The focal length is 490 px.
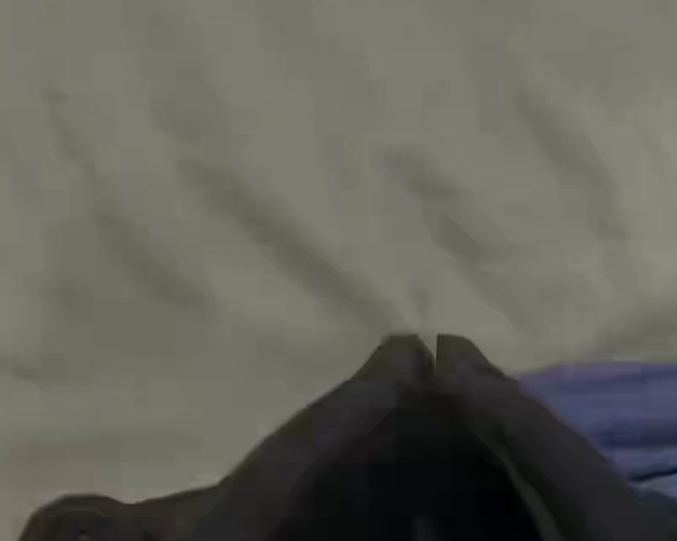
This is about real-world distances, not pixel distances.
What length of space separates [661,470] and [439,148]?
119mm

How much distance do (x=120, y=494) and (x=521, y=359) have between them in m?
0.116

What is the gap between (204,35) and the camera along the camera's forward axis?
0.138 metres

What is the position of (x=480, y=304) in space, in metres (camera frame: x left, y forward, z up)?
(-0.036, 0.121, -0.010)

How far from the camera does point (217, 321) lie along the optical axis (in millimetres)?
128

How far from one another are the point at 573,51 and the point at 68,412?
185 mm

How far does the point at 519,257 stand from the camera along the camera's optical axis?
4.76 inches

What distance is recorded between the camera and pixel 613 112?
121 mm

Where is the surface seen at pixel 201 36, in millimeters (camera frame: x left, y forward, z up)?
(46, 138, 70)

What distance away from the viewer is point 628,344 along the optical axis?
0.374 ft

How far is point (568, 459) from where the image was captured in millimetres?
70

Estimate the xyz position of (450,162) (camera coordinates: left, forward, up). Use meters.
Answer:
(-0.030, 0.125, 0.028)

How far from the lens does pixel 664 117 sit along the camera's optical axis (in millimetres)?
119

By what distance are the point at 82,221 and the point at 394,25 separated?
11.1 centimetres

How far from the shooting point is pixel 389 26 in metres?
0.131

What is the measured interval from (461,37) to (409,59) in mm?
18

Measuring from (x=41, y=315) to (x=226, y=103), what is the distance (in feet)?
0.282

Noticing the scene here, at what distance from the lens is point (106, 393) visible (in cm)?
12.9
